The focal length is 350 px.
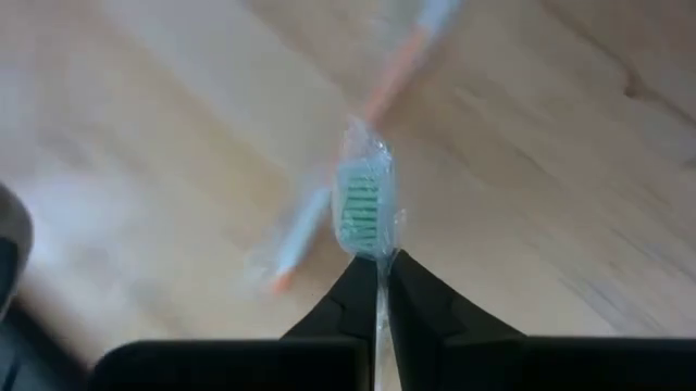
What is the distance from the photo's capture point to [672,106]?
8.6 centimetres

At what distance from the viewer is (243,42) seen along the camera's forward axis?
0.399 feet

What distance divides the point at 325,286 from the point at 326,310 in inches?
2.93

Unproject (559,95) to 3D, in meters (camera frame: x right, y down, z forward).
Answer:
(0.056, -0.028, 0.094)

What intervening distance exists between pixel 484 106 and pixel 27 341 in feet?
1.041

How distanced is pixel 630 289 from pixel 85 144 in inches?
8.83

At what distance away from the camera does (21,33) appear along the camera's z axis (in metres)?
0.159

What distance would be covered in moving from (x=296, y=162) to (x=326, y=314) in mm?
73

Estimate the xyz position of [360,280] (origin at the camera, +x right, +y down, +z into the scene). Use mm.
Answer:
(2, 19, 82)

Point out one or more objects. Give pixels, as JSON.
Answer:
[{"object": "wrapped toothbrush", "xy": [362, 206]}]

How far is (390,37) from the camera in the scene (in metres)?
0.104

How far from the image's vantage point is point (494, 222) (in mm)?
110

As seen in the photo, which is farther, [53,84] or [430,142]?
[53,84]

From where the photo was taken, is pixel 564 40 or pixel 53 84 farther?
pixel 53 84

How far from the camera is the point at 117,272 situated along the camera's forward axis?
0.188 m

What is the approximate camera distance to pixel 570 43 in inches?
3.53

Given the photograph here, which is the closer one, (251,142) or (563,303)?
(563,303)

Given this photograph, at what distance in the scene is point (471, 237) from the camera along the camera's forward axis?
114mm
